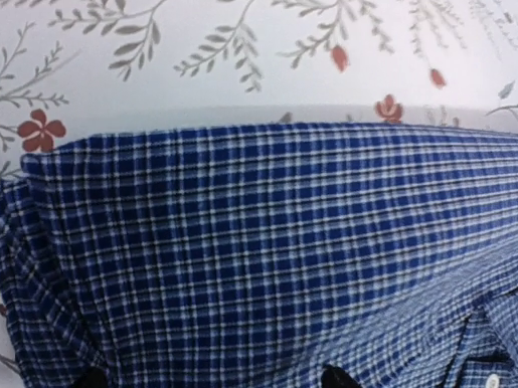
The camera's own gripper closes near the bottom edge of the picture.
Query: What is the distance between the camera and the dark blue checked shirt at pixel 208,264? (Unit: inches) A rough figure will do. Don't use digits.
Result: four inches
